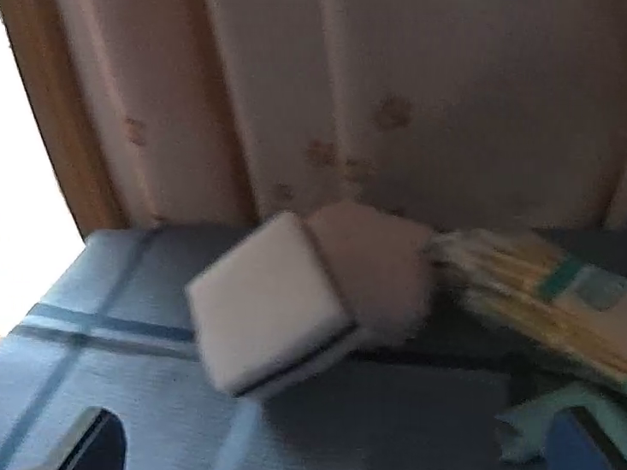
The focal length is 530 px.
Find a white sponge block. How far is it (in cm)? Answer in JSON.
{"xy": [271, 315], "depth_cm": 18.4}
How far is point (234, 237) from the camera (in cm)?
29.8
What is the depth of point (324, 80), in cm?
23.2
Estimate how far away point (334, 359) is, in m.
0.19
